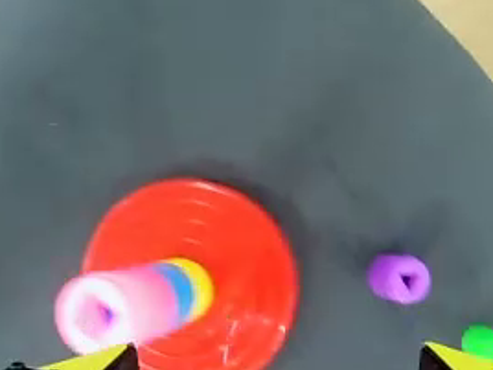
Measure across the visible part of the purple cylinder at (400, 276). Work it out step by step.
Physical span: about 3.3 cm
Endpoints: (400, 254), (400, 302)
Apparent span = 302 - 254 = 48 px
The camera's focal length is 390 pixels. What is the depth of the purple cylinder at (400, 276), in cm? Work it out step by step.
Distance = focal length * physical span / apparent span = 390 * 3.3 / 48 = 26.8 cm
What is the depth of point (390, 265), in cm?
26.1
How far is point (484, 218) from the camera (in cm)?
31.0
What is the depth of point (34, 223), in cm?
30.0
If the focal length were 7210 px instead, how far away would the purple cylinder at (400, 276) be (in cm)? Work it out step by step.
Distance = focal length * physical span / apparent span = 7210 * 3.3 / 48 = 495.7 cm
